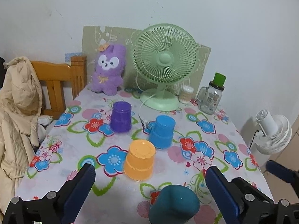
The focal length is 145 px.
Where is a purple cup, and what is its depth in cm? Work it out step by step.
Position in the image: (120, 116)
Edge pixels: (120, 101), (120, 133)
Size in pixels = 133 − 101 = 32 px
True size ≈ 9.3 cm
Distance = focal length × true size ÷ size in pixels = 145 × 9.3 ÷ 32 = 42.1 cm
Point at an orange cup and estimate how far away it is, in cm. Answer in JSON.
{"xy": [139, 159], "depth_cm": 27.1}
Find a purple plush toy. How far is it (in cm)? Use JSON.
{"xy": [107, 69], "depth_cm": 54.0}
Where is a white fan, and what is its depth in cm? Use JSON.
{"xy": [269, 130], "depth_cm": 63.5}
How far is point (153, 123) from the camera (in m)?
0.496
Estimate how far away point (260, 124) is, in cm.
67.4
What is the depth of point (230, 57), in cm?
59.5
